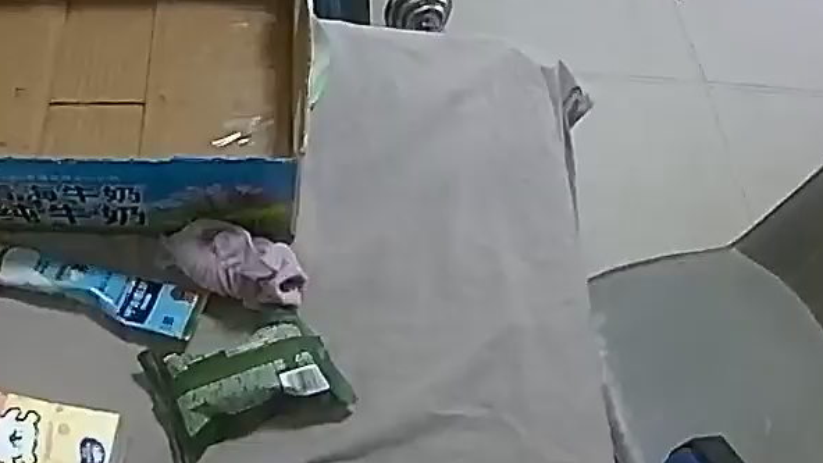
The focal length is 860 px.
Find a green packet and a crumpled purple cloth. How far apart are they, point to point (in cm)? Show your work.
Green packet: at (246, 387), depth: about 51.5 cm
Crumpled purple cloth: at (239, 259), depth: about 55.3 cm
Offset across the image: about 7.6 cm
Depth offset = 55.3 - 51.5 = 3.8 cm
Total distance = sqrt(offset across the image^2 + depth offset^2) = sqrt(7.6^2 + 3.8^2) = 8.5 cm
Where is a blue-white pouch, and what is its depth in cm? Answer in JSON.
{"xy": [92, 289], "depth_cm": 57.1}
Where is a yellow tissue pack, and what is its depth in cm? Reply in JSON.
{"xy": [43, 451], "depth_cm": 47.9}
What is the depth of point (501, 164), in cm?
66.2
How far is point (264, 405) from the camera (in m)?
0.543
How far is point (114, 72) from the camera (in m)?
0.678
